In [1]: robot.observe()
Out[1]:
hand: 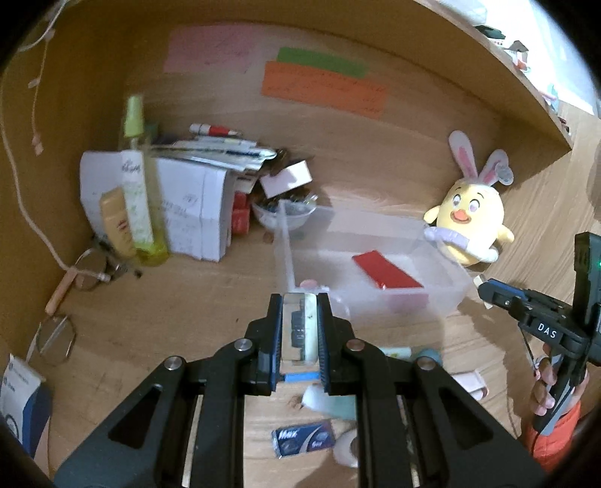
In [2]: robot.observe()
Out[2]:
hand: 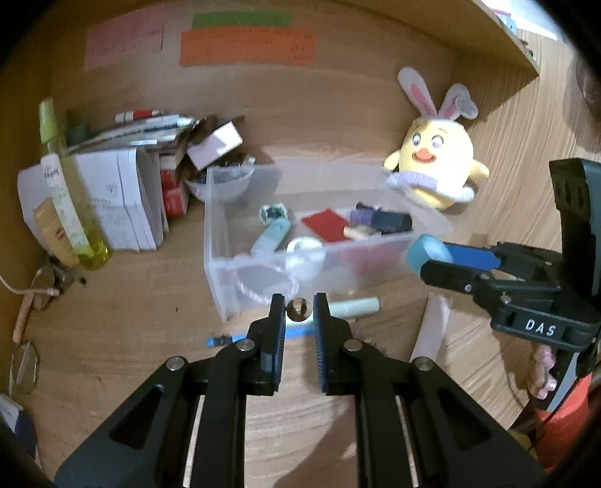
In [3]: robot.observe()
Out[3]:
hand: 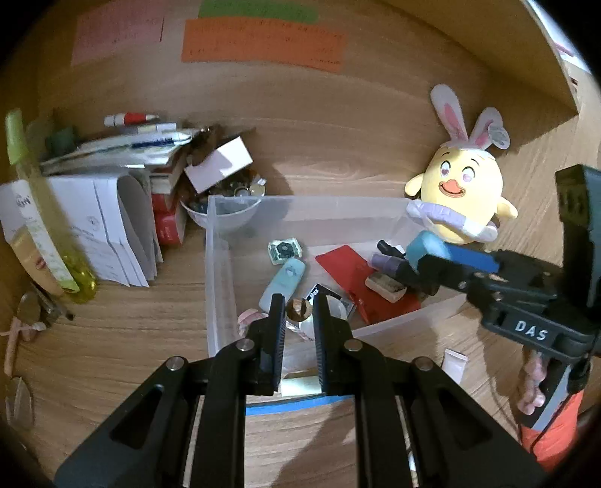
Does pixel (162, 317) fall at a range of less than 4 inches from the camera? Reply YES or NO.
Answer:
NO
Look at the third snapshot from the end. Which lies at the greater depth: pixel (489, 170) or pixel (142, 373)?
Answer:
pixel (489, 170)
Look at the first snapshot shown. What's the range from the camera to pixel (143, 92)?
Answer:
10.6 inches
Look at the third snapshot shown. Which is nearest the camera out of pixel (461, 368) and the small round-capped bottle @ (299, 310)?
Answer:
the small round-capped bottle @ (299, 310)
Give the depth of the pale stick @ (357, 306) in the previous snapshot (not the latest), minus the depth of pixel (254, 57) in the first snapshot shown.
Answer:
-2.5 inches
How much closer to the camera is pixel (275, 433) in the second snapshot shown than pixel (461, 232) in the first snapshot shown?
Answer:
9.2 inches
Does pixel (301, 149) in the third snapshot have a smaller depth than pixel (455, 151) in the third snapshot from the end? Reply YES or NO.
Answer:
YES
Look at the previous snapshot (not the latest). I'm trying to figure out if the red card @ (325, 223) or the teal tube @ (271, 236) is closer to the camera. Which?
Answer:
the teal tube
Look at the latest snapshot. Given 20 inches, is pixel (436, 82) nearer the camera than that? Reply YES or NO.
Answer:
YES
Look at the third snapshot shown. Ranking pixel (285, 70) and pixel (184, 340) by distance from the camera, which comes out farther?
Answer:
pixel (285, 70)
